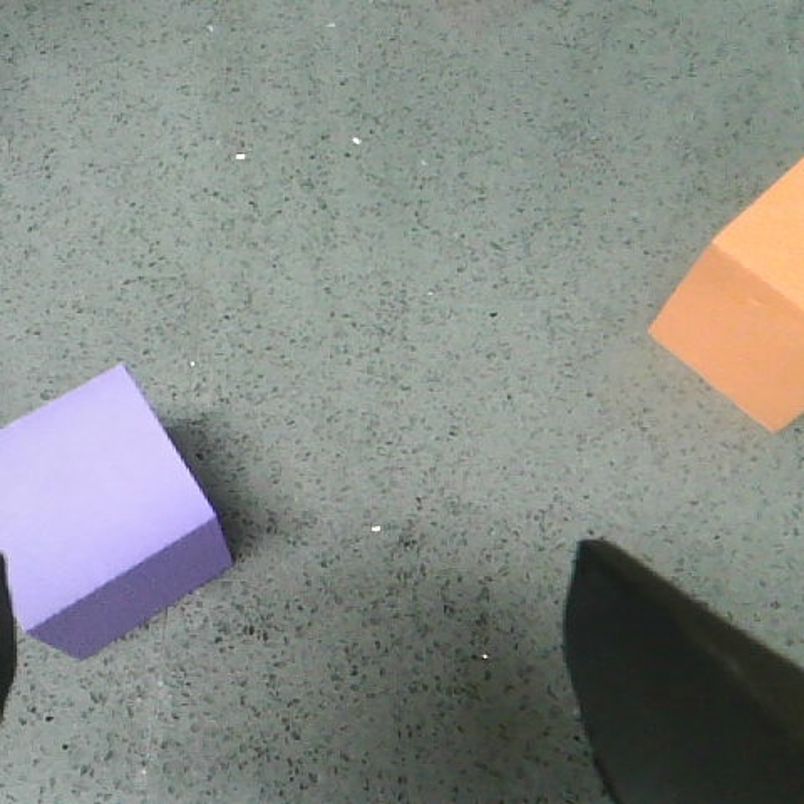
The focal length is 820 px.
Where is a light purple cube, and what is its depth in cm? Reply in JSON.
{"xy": [99, 518], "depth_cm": 24.0}
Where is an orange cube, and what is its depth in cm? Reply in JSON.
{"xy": [747, 319], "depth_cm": 28.4}
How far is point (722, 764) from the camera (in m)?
0.080
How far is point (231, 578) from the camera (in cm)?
29.1
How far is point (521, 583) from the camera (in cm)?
28.8
